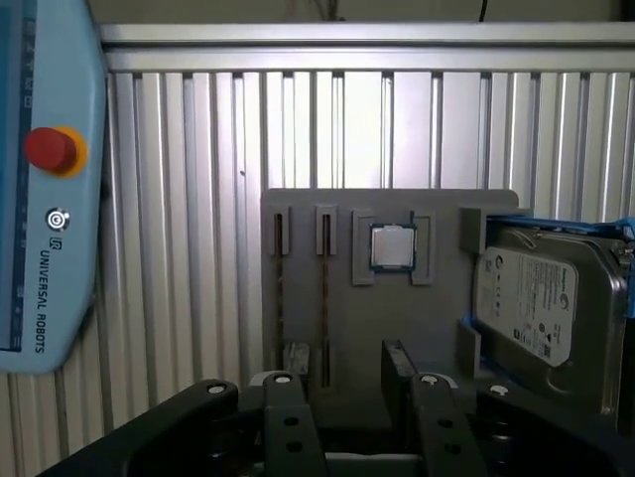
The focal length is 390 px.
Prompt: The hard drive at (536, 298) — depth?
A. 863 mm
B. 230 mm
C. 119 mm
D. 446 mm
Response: B

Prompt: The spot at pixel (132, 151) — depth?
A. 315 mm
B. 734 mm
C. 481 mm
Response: A

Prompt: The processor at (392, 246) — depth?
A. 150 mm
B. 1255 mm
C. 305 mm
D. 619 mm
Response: C

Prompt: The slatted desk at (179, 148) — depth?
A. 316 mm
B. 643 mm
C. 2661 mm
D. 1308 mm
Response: A

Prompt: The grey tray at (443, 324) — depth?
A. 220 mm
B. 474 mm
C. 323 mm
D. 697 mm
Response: C

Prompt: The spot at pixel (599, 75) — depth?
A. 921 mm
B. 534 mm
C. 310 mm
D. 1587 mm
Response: C

